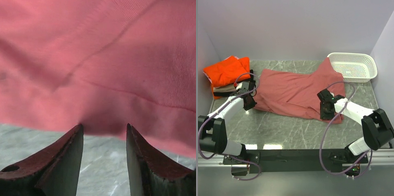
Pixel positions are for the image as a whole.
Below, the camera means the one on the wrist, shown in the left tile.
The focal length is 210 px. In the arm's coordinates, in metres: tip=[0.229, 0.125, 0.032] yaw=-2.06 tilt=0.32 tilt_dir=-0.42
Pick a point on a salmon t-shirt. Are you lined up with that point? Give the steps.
Salmon t-shirt: pixel (112, 57)
Spot straight below the gripper: (105, 117)
Offset right in the picture ~ 0.006 m
Offset up in the picture ~ 0.047 m
Picture right, in the arm's axes = (cos(yaw), sin(yaw)) = (cos(-2.06), sin(-2.06)) = (-0.470, -0.883)
Picture up, in the arm's axes = (-sin(yaw), cos(yaw)) = (0.883, -0.470)
Move = offset right * picture right + offset up * picture up = 0.006 * (-0.470, -0.883) + 0.047 * (0.883, -0.470) = (0.039, -0.027) m
Target = tip + move = (0.229, 0.125) + (0.039, -0.027) = (0.268, 0.098) m
Length of the move = sqrt(0.039**2 + (-0.027)**2) = 0.047 m
Lined up (within 0.02 m)? 0.047 >= 0.02, so no
